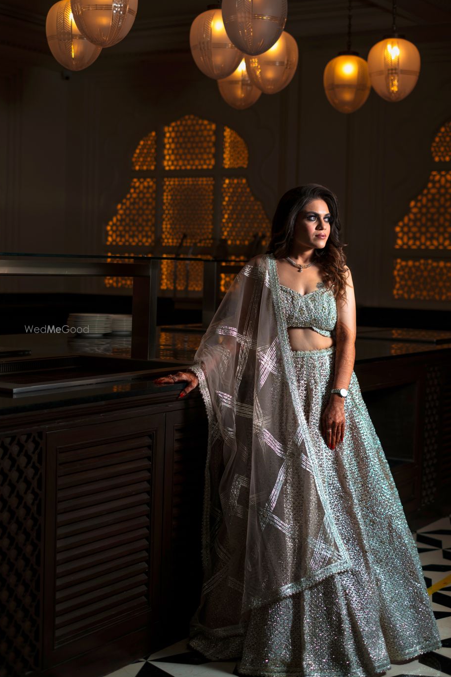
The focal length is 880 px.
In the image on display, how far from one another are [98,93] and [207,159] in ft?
4.53

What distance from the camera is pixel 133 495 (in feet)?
9.33

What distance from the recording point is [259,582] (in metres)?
2.82

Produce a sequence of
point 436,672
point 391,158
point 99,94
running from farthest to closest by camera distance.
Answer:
point 99,94, point 391,158, point 436,672

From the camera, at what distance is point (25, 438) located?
2.43 meters

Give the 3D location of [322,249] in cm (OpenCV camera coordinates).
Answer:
(34, -31, 310)

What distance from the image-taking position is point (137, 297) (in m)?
3.36

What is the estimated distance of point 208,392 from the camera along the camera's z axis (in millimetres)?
3033

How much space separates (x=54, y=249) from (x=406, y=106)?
3750 mm

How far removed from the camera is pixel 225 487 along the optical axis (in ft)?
9.74

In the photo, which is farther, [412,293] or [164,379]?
[412,293]

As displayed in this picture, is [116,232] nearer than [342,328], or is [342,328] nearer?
[342,328]

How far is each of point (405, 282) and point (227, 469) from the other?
474cm

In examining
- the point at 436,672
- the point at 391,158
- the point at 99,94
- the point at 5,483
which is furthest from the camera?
the point at 99,94

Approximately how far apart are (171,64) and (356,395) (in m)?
5.97

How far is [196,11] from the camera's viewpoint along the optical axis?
23.8 ft

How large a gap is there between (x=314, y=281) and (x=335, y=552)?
0.91m

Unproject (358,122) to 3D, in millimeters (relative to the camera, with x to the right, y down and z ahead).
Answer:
(1111, -1804, 7328)

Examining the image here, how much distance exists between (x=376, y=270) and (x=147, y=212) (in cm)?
249

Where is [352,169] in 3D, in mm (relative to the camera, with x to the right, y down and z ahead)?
(1065, -1409, 7357)

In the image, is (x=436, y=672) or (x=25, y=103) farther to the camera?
(x=25, y=103)

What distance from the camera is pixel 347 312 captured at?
3057 mm

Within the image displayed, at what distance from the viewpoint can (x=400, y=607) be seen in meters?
3.00
